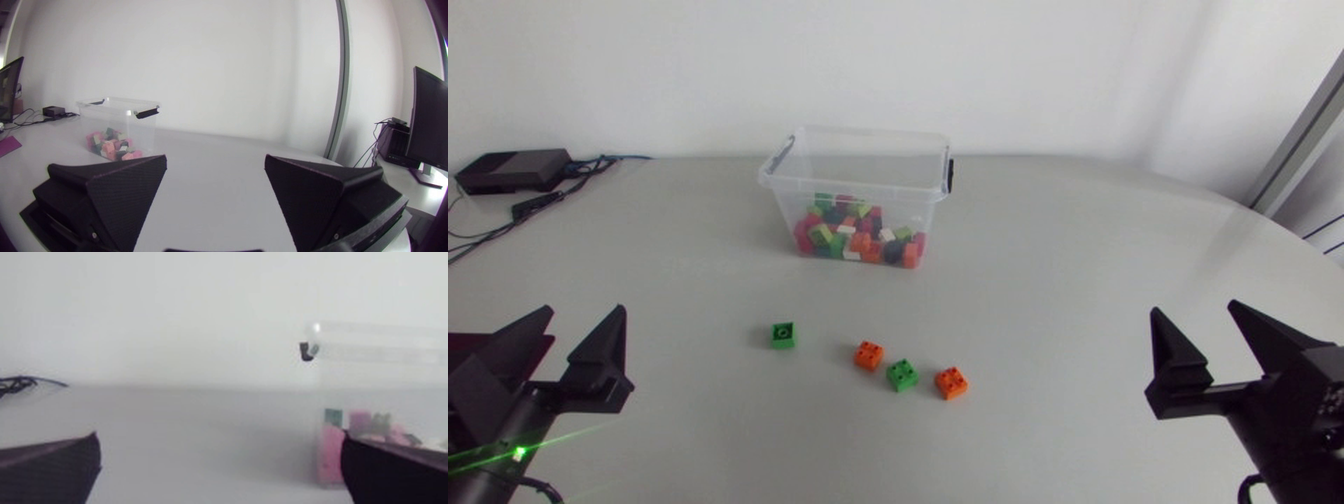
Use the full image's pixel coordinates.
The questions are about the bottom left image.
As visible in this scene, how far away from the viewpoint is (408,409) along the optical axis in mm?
391

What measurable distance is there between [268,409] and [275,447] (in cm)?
15.6

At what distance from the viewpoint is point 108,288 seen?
2.499 ft

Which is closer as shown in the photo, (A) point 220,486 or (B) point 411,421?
(B) point 411,421

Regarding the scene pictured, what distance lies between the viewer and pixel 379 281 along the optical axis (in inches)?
29.98

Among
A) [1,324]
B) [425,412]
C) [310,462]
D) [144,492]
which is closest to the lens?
[425,412]

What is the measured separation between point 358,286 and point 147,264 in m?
0.44

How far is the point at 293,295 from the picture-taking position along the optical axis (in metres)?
0.77

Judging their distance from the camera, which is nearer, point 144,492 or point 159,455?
point 144,492

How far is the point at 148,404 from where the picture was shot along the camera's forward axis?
28.30 inches

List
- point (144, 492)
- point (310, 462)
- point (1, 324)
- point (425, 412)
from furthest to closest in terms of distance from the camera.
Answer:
point (1, 324) > point (310, 462) > point (144, 492) > point (425, 412)

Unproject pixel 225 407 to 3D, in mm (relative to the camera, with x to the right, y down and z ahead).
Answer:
(3, 55, 711)

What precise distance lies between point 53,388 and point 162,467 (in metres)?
0.42

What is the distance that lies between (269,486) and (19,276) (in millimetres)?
686

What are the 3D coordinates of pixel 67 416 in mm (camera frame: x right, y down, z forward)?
(-277, 71, 644)

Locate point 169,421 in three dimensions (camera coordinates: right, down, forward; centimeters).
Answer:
(-9.2, 7.4, 64.6)

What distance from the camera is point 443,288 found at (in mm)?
764

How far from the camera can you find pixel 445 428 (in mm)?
393

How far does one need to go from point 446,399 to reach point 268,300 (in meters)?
0.46

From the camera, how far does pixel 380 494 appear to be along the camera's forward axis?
0.08 m

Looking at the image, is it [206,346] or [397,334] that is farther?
[206,346]

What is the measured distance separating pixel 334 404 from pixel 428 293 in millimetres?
542

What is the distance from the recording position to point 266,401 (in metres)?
0.76
